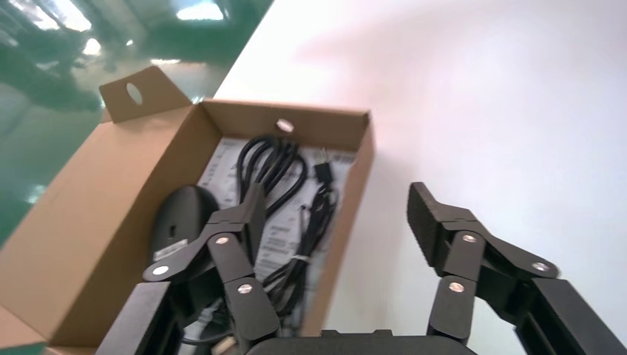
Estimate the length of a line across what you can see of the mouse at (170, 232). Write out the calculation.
True span ~ 8.0 cm
Opposite edges: (149, 262), (203, 188)
Span in the image = sqrt((203 - 149)**2 + (262 - 188)**2) = 92 px
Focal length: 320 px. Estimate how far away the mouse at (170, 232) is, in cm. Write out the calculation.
Depth = focal length * true span / span in the image = 320 * 8.0 / 92 = 27.8 cm
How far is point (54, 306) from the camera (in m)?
0.254
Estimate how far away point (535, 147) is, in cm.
27.4
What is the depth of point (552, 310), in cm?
8.4
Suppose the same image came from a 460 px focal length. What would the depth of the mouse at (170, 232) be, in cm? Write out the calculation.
Depth = focal length * true span / span in the image = 460 * 8.0 / 92 = 40.0 cm
